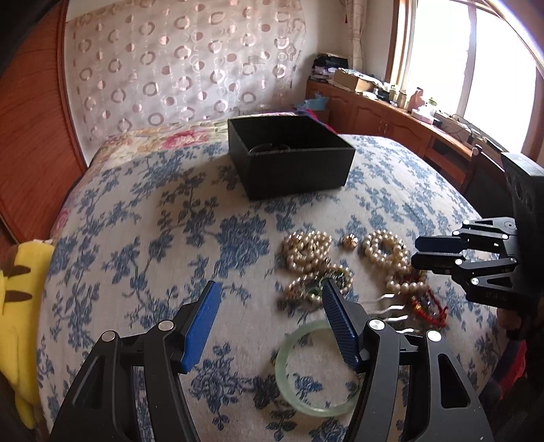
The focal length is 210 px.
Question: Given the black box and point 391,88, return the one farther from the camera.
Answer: point 391,88

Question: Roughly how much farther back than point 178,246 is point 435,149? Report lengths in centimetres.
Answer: roughly 76.6 cm

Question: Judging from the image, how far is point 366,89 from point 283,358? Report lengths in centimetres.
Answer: roughly 198.3 cm

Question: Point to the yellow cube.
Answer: not visible

